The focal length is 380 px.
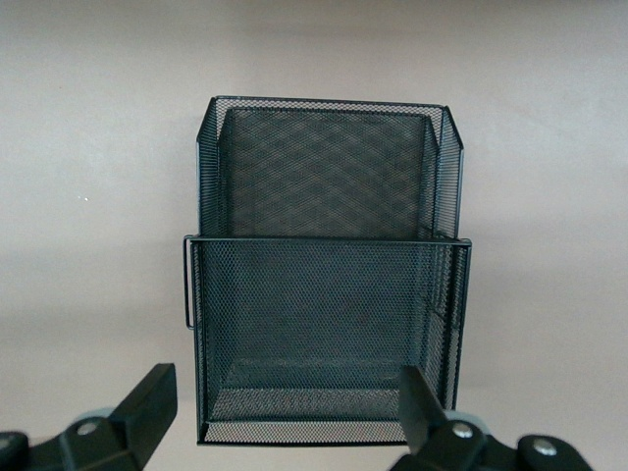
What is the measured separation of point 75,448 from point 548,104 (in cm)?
55.3

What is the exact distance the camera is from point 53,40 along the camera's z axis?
436 mm

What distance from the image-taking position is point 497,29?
17.74 inches

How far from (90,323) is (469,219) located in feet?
1.667

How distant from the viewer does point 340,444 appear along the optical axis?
361mm

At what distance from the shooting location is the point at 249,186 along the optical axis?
46.9 centimetres

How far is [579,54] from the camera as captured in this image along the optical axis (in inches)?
18.04

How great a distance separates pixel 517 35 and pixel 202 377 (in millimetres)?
524

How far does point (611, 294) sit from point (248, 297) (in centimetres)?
48.5

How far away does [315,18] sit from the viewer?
442 millimetres

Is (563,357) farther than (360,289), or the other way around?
(563,357)

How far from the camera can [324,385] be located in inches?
18.02

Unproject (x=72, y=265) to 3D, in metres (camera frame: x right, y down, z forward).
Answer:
(-0.310, 0.036, 0.477)

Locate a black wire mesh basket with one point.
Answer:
(324,238)

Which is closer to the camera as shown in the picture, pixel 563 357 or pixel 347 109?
pixel 347 109

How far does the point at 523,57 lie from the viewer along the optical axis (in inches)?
17.97

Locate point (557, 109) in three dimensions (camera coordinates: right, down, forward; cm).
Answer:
(30.0, -15.9, 46.7)
